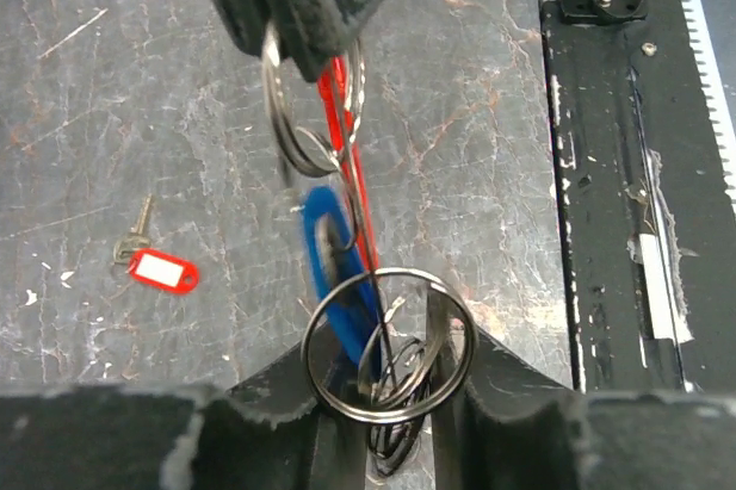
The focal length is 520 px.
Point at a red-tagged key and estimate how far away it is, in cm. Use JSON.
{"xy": [164, 271], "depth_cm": 33.7}
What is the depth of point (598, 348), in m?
0.31
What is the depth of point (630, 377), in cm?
30.7
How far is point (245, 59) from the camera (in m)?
0.41
